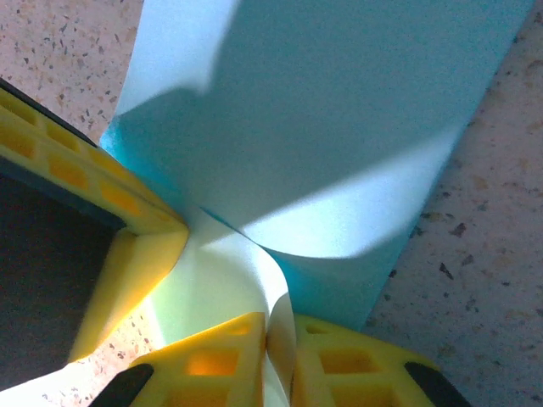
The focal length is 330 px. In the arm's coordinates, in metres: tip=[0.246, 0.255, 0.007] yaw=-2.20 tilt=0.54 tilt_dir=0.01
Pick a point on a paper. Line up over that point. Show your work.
Paper: pixel (340, 127)
Going straight down, the gripper lands at: (277, 330)
Error right in the image ≈ 0.019 m
Error up in the image ≈ 0.054 m
Image right, in the arm's axes = (cos(yaw), sin(yaw)) = (cos(-2.20), sin(-2.20)) = (-0.589, -0.808)
Image up, in the arm's axes = (-sin(yaw), cos(yaw)) = (0.808, -0.589)
Move = error right * image right + error up * image up = 0.019 * (-0.589, -0.808) + 0.054 * (0.808, -0.589) = (0.032, -0.047) m
Target = tip + move = (0.246, 0.255) + (0.032, -0.047) = (0.278, 0.208) m
Distance to move = sqrt(0.032^2 + (-0.047)^2) = 0.057 m
Lined up before the move (within 0.02 m)? 0.057 >= 0.02, so no
